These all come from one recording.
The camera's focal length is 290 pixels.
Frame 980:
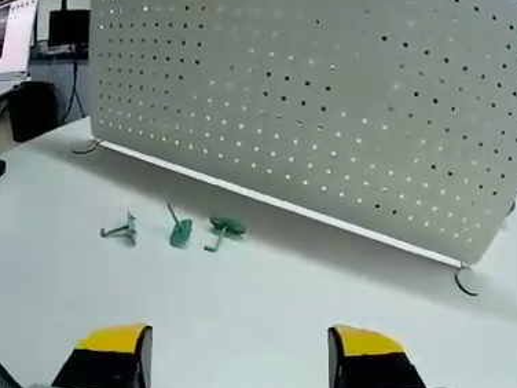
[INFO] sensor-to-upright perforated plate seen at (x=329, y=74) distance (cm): 31.6
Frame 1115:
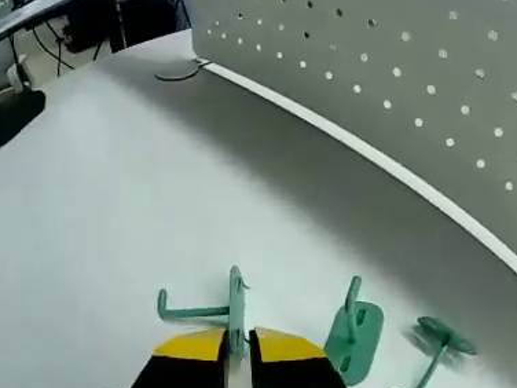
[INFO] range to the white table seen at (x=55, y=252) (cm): 14.8
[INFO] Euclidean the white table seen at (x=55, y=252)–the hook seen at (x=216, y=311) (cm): 11.0
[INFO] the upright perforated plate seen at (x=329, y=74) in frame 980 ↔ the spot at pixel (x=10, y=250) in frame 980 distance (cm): 43.5
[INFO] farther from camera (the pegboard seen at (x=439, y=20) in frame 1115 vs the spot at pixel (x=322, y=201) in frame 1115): spot at pixel (x=322, y=201) in frame 1115
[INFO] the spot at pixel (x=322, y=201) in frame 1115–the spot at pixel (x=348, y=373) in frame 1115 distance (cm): 10.9
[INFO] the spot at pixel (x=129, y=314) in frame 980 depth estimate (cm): 23.0
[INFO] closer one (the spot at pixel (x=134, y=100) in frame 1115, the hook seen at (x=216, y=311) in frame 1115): hook seen at (x=216, y=311) in frame 1115
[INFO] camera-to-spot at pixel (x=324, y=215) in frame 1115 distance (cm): 18.1
